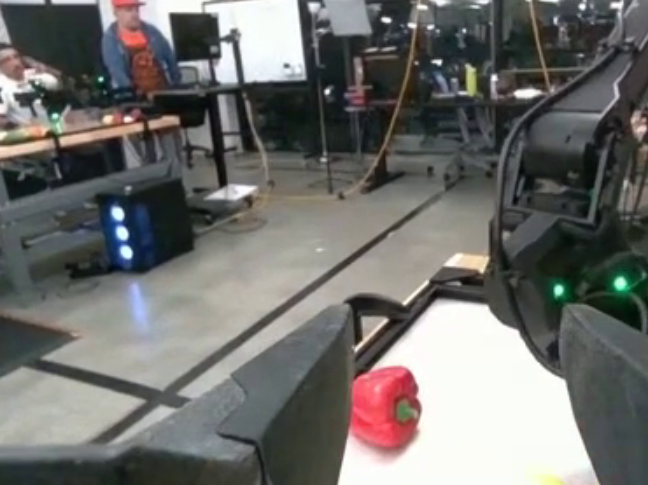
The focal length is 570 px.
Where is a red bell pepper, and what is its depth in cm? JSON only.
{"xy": [386, 387], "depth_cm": 52.9}
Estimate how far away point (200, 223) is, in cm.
403.8
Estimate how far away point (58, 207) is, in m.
2.98
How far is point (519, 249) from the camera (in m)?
0.38
